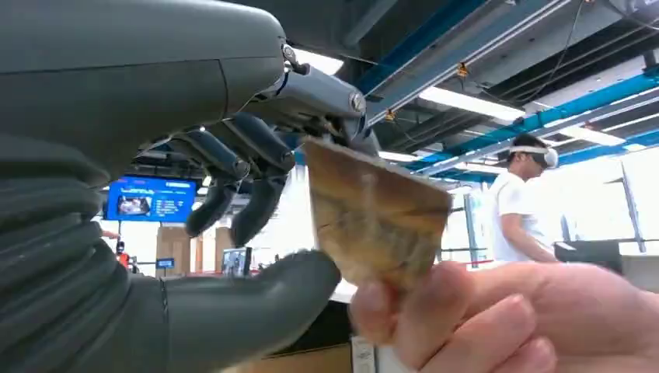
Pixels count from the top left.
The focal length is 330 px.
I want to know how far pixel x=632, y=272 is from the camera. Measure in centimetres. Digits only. 198
